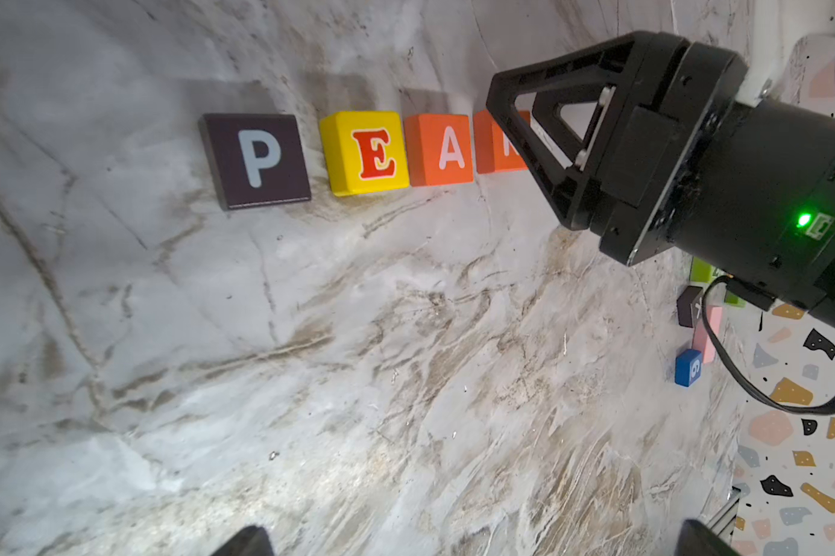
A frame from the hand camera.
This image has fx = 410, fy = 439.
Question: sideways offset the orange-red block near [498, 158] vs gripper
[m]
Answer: 0.013 metres to the right.

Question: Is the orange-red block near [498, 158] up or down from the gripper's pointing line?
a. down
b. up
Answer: b. up

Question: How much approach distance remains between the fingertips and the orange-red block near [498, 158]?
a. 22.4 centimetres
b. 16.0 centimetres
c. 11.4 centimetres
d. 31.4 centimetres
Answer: b. 16.0 centimetres

